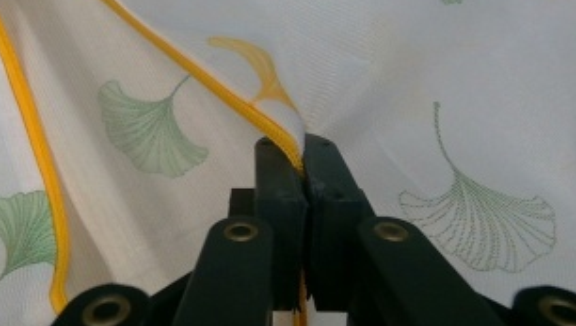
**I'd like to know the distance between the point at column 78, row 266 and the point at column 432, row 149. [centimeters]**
It's about 15.8 cm.

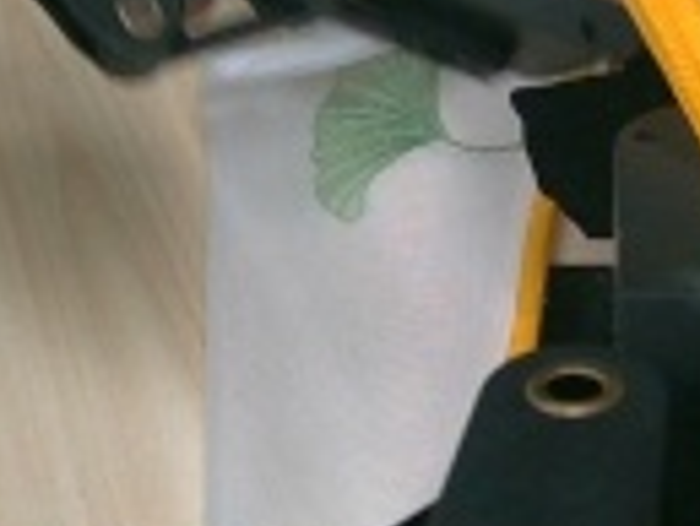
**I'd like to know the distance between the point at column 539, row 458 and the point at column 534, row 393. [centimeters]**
It's about 0.7 cm.

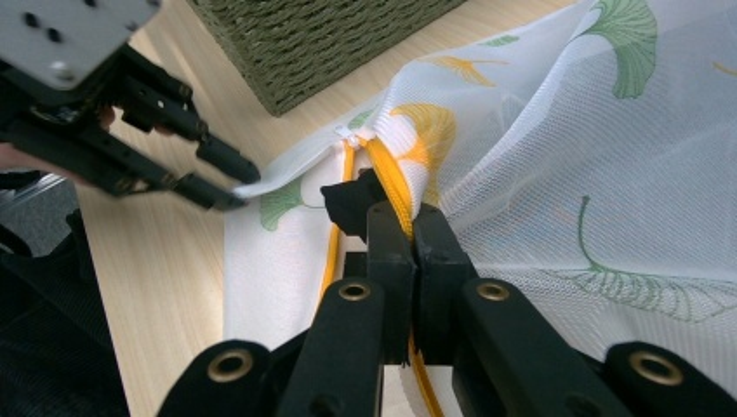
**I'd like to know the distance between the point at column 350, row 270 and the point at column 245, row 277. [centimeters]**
It's about 16.5 cm.

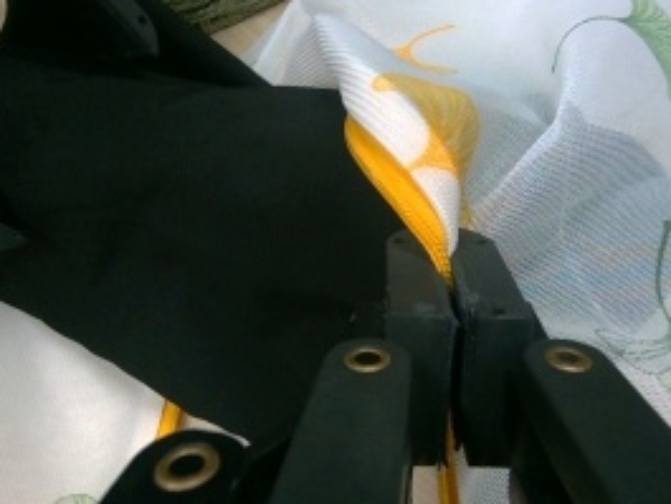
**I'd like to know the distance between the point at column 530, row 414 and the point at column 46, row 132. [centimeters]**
It's about 18.8 cm.

